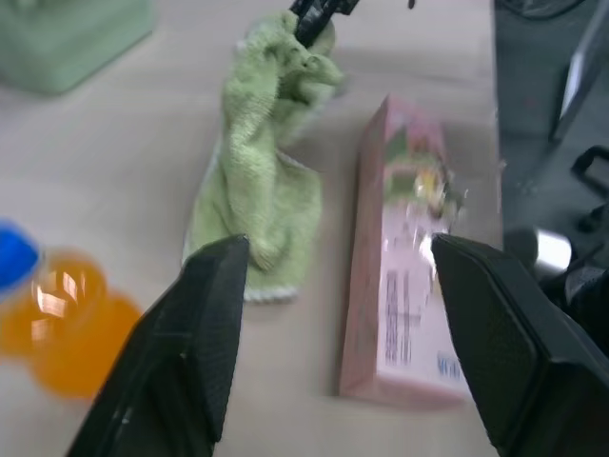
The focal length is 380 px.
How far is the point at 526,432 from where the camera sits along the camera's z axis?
0.063 metres

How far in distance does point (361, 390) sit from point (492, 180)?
24.7 cm

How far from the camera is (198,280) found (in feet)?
0.238

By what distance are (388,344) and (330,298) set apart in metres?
0.088

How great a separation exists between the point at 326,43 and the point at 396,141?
0.442 ft

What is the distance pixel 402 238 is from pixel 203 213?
166 millimetres

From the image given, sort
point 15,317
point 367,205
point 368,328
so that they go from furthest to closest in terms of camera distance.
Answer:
1. point 367,205
2. point 368,328
3. point 15,317

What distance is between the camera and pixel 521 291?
0.068m

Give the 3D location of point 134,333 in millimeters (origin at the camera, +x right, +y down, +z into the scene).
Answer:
(-29, 18, 64)

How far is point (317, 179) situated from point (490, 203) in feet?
0.513

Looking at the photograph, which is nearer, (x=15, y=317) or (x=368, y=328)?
(x=15, y=317)

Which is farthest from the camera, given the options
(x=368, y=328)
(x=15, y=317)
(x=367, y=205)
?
(x=367, y=205)

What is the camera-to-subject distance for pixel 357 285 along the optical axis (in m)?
0.260

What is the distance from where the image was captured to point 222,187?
0.304m

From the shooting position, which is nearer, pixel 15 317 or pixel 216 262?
pixel 216 262

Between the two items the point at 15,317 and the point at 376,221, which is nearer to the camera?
the point at 15,317

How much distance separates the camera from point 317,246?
0.994ft

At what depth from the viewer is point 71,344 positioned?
0.538ft

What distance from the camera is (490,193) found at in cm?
34.0

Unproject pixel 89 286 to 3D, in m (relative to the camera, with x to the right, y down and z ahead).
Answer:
(-0.098, 0.026, 0.171)

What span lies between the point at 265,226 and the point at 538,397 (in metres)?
0.235

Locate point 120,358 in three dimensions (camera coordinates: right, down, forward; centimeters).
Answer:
(-3.0, 2.1, 6.1)

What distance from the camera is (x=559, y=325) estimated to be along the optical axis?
0.200ft
